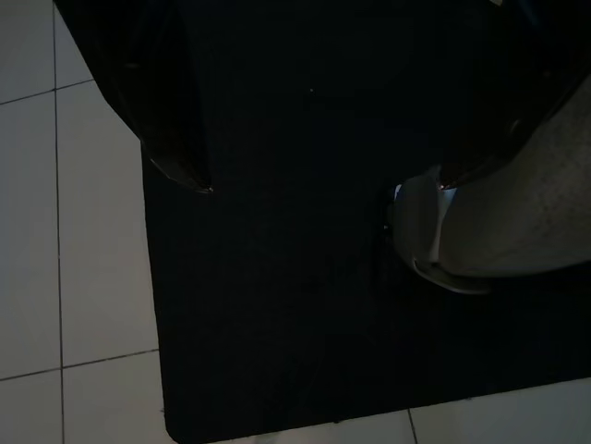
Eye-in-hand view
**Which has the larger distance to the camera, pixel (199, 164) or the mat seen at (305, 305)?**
The mat seen at (305, 305)

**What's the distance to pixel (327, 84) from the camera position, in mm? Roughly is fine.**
550 mm

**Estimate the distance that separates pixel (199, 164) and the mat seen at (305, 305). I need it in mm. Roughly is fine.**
409 mm

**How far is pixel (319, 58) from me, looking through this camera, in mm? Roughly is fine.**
563 mm

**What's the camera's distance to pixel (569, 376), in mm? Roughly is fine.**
430 mm

